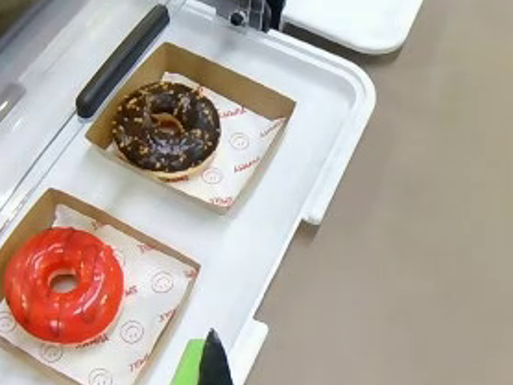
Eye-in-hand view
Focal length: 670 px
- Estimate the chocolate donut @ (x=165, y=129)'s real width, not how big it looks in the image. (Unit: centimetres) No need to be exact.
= 9
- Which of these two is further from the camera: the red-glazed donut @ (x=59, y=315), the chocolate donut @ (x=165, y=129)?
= chocolate donut
